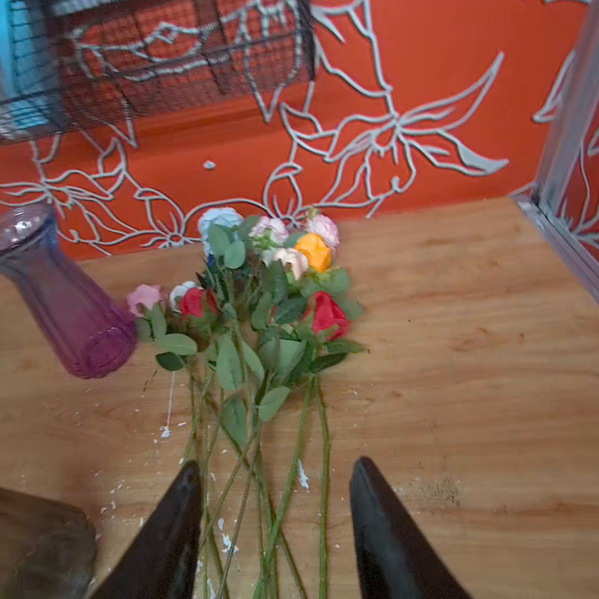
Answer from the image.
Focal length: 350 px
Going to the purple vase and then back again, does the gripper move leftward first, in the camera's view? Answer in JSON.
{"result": "yes"}

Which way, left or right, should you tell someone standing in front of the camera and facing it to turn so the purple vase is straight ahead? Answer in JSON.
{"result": "right"}

